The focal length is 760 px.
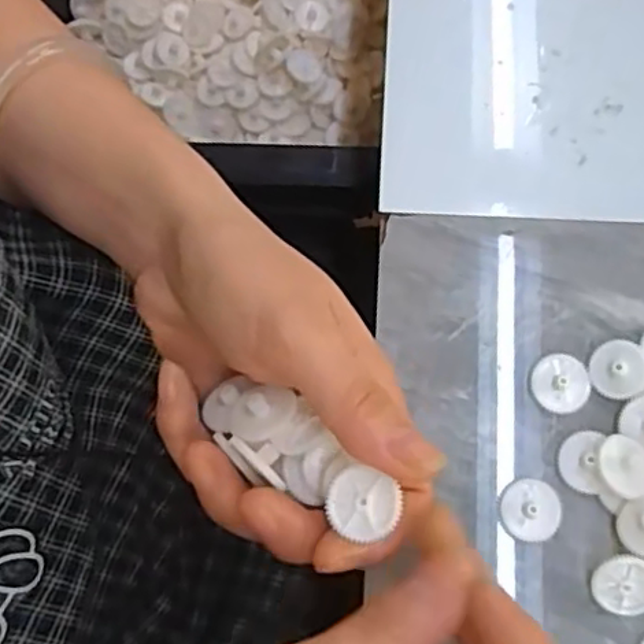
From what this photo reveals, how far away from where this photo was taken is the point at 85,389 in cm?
32.8

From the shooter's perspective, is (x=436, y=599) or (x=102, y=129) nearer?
(x=436, y=599)

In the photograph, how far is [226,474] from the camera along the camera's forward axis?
0.235 metres

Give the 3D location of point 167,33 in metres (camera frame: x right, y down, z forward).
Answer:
(-0.099, -0.189, 0.510)

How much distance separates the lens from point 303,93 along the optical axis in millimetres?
481

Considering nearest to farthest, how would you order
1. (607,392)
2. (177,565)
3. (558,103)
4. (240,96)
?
1. (607,392)
2. (558,103)
3. (177,565)
4. (240,96)

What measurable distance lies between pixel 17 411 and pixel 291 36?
0.320m

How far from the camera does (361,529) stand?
0.218 m

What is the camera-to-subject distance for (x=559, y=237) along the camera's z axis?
0.945ft

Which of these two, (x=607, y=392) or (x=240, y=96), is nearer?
(x=607, y=392)

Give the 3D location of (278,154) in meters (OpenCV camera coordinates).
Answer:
(-0.022, -0.088, 0.403)

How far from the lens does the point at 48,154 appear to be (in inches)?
10.95

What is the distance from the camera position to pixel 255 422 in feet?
0.795

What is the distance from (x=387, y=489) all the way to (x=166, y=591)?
6.27 inches

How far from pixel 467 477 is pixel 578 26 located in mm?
194

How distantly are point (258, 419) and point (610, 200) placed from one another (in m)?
0.162

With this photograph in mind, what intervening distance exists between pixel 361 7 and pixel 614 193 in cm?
25.5

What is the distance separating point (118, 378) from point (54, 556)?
7.7 cm

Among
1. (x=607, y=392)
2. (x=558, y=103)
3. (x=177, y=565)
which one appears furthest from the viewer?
(x=177, y=565)

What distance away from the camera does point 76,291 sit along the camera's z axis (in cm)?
30.1

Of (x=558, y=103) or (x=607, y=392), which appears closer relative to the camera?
(x=607, y=392)

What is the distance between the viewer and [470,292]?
11.19 inches

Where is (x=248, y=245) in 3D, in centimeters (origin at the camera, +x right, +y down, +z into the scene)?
(-2.2, -2.4, 23.9)
